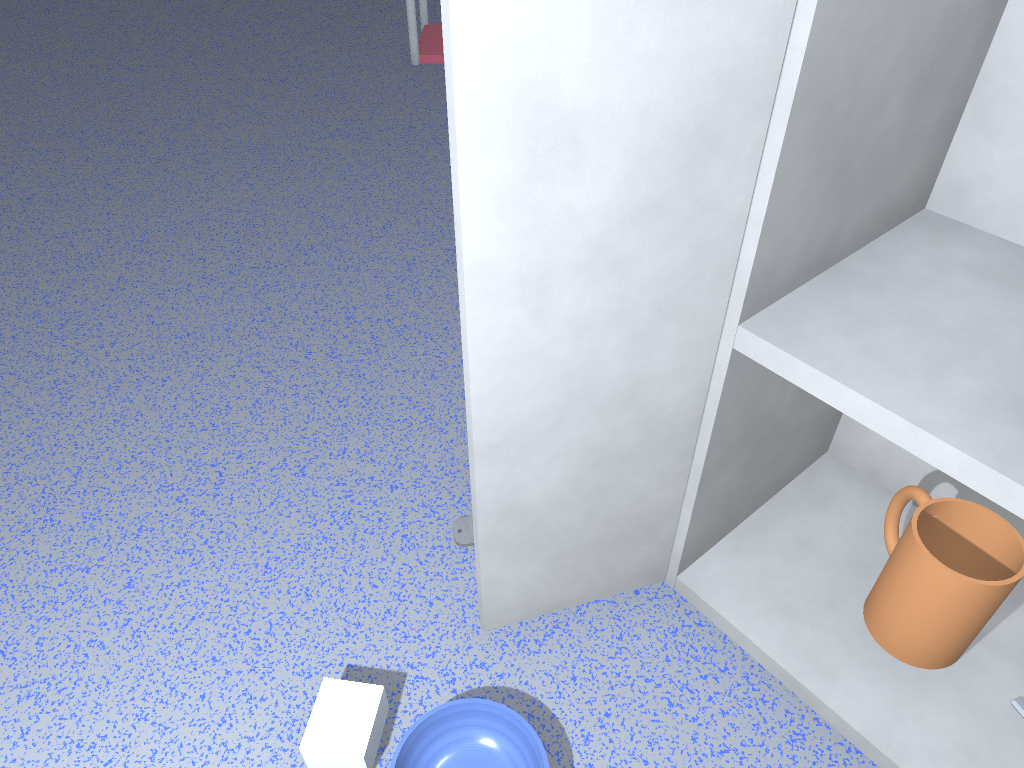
Query: What is the depth value of the spot at (404, 750) (mm)? No need to be exact.
Result: Seen from the camera, the spot at (404, 750) lies at a depth of 465 mm.
Query: Is the block at (345, 725) set back farther from the camera than the spot at (224, 479)? Return a boolean.
Result: False
Query: Verify: the spot at (105, 49) has smaller depth from the camera than the mug at (932, 595). Return a boolean.
Result: False
Query: Depth reading at the spot at (415, 370) (mm)? No need to be exact.
Result: The camera depth at the spot at (415, 370) is 773 mm.
Query: Which is the more distant of the spot at (761, 579) and the spot at (538, 758)?
Result: Looking at the spot at (761, 579) and the spot at (538, 758), the one further back is the spot at (761, 579).
Query: How far back from the lens is the spot at (744, 422) (mm)? No need to be exact.
Result: The spot at (744, 422) sits 492 mm from the camera.
Query: How much is the distance from the mug at (932, 595) to the block at (345, 725) (mm)? No need to be exact.
Result: The 3D distance between the mug at (932, 595) and the block at (345, 725) comes to 377 mm.
